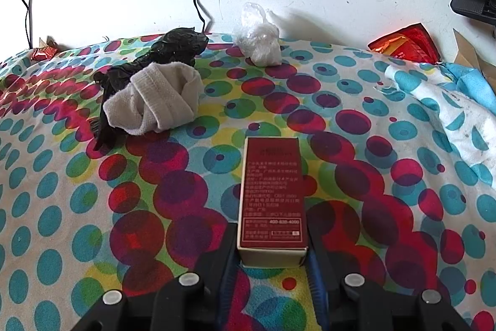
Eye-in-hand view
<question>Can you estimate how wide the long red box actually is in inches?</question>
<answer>1.1 inches</answer>
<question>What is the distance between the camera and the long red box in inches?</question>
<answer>4.5 inches</answer>
